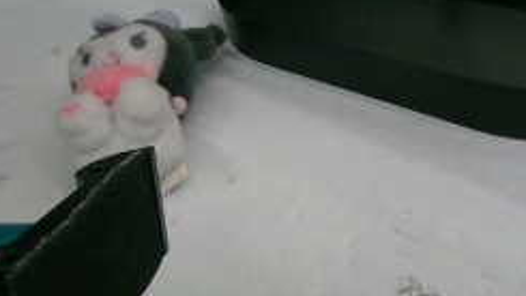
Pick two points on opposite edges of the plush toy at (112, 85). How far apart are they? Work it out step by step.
True size: about 5.9 cm
Endpoints: (70, 73), (186, 107)
Size in pixels = sqrt((186 - 70)^2 + (107 - 73)^2) = 121 px
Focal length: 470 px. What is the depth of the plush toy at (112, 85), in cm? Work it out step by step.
Depth = focal length * true size / size in pixels = 470 * 5.9 / 121 = 22.9 cm
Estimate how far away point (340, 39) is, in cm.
31.7
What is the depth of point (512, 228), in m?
0.189
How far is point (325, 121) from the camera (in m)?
0.253
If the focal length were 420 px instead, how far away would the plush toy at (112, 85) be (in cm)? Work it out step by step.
Depth = focal length * true size / size in pixels = 420 * 5.9 / 121 = 20.5 cm
